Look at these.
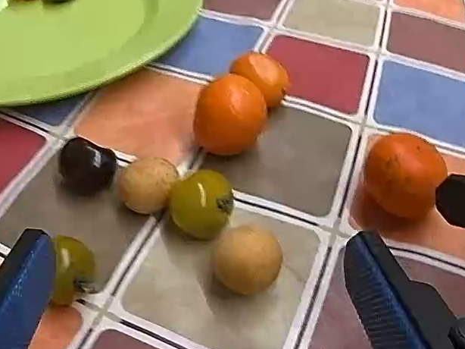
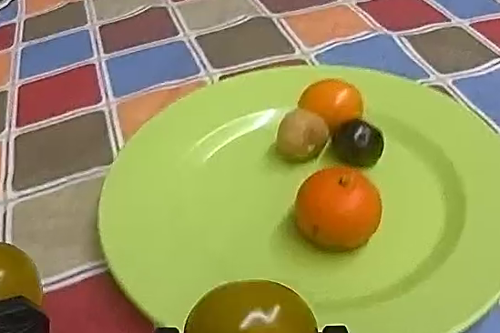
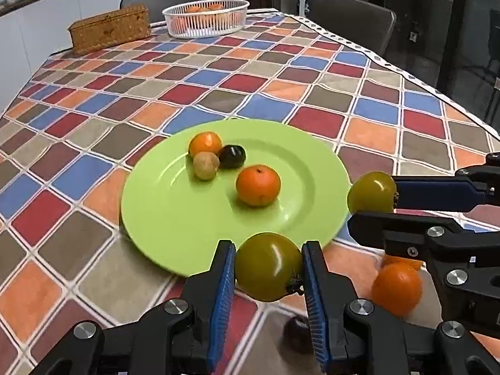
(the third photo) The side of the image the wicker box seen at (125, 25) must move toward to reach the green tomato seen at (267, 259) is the right.
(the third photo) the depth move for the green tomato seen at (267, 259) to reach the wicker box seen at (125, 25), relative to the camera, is farther
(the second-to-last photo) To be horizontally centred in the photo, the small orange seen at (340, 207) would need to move left.
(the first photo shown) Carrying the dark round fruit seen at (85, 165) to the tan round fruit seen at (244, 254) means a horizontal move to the right in the frame.
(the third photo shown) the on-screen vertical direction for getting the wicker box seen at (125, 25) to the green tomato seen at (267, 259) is down
